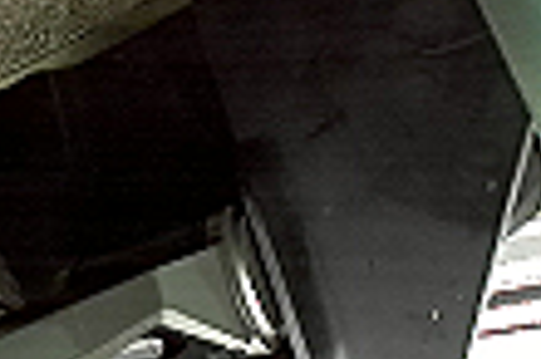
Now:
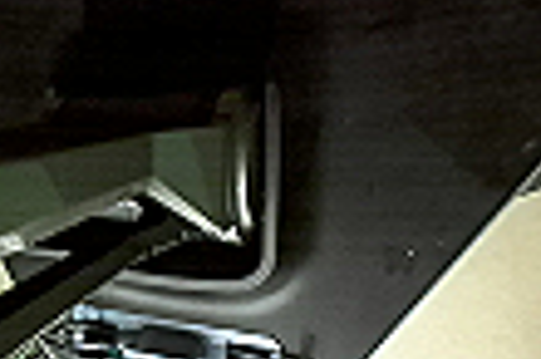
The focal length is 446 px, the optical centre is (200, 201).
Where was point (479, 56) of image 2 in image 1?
[412, 127]
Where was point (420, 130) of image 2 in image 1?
[391, 200]
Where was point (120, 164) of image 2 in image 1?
[131, 300]
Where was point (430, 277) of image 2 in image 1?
[464, 335]
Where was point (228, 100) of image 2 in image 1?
[215, 225]
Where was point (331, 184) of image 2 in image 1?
[334, 272]
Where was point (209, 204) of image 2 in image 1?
[224, 320]
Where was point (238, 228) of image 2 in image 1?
[261, 337]
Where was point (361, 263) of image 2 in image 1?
[392, 339]
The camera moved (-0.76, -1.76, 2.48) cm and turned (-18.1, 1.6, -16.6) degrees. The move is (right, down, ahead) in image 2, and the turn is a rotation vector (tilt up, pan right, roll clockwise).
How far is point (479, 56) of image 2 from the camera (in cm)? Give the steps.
In image 1: (412, 127)
Lens distortion: small
Without the rotation = (412, 127) rotated by (18.1, -1.6, 16.6) degrees = (449, 44)
Disparity in x = 449 - 479 = -30 px
Pixels from centre = 449 - 200 = 249 px
Depth = (focal length × move right - pixels from centre × move ahead) / disparity = (446 × (-0.76) - 249 × 2.48) / (-30) = (-338.96 - 617.52) / (-30) = -956.48 / (-30) = 31.9 cm
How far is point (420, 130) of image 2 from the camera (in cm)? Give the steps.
In image 1: (391, 200)
Lens distortion: small
Without the rotation = (391, 200) rotated by (18.1, -1.6, 16.6) degrees = (395, 113)
Disparity in x = 395 - 420 = -25 px
Pixels from centre = 395 - 200 = 195 px
Depth = (focal length × move right - pixels from centre × move ahead) / disparity = (446 × (-0.76) - 195 × 2.48) / (-25) = (-338.96 - 483.6) / (-25) = -822.56 / (-25) = 32.9 cm
